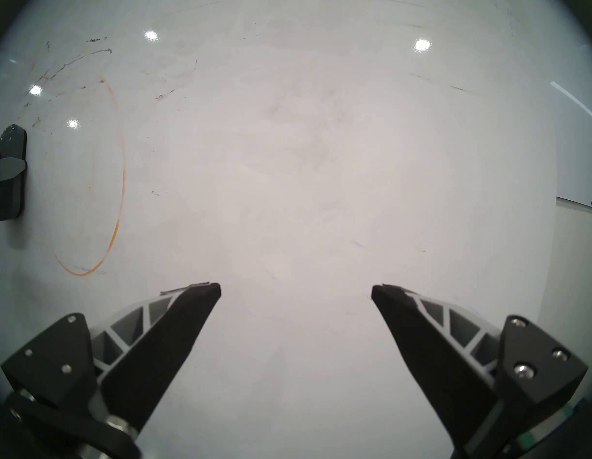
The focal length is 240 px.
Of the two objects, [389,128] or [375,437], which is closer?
[389,128]

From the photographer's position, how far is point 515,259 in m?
0.210

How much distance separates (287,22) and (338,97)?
0.311ft

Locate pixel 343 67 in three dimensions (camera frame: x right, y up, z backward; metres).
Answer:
(0.045, 0.151, -0.205)

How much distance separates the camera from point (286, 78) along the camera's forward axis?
0.208 m

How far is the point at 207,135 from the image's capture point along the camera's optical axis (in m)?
0.215

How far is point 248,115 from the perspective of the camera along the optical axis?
21.2 cm

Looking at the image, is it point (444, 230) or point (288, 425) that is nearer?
point (444, 230)

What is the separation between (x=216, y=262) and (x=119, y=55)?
0.255m

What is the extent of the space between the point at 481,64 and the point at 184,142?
12.40 inches

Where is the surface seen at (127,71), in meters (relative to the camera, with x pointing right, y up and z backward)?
(-0.181, 0.169, -0.211)

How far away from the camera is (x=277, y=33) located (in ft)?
0.671

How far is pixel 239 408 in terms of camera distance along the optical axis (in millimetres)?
233

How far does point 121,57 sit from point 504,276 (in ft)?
1.543

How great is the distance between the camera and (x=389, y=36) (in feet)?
0.657

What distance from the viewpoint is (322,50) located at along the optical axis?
0.204 m

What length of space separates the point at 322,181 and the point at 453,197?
0.125 m

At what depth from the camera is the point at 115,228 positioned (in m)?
0.224

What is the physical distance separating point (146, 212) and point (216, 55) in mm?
169

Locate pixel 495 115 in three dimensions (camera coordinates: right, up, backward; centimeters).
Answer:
(20.2, 11.5, -20.1)
